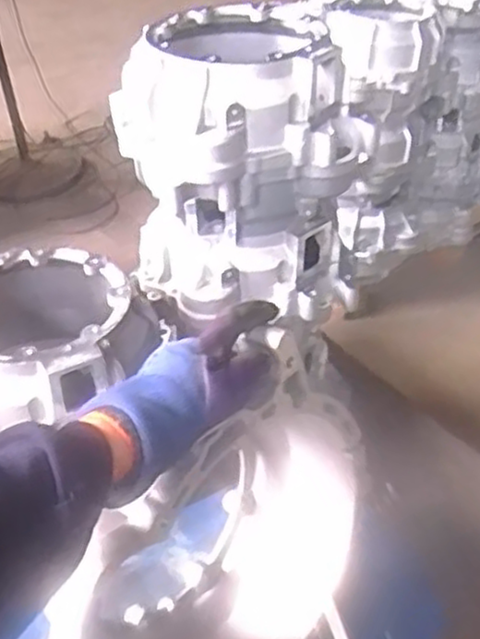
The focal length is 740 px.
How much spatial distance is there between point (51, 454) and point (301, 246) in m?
0.710

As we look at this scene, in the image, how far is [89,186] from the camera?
2729 millimetres

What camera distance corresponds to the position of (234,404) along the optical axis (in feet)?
1.699

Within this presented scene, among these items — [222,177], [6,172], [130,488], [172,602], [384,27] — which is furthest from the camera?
[6,172]

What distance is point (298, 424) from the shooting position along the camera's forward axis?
2.403ft

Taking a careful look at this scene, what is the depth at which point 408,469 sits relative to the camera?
1.213 metres

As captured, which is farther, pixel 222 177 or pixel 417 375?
pixel 417 375

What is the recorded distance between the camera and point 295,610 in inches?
28.74

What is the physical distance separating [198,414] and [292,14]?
79.1cm

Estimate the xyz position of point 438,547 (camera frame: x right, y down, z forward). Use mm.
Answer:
(296, 340, 1107)

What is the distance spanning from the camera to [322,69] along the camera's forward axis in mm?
953

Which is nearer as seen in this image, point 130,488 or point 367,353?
point 130,488

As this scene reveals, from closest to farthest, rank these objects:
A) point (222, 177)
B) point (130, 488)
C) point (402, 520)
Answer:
1. point (130, 488)
2. point (222, 177)
3. point (402, 520)

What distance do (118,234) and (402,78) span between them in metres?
1.137

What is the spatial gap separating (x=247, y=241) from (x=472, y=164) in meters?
1.315

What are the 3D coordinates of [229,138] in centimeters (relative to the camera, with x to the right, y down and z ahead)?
(-1.3, -22.5, 92.2)

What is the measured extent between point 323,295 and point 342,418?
0.468m

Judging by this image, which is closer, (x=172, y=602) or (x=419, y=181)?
(x=172, y=602)

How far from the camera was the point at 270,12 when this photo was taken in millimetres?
1090

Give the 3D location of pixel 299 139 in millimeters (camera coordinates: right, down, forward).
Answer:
(77, -232, 958)

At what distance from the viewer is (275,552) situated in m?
0.765

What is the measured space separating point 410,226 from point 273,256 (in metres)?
1.054

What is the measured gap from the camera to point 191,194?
3.175ft
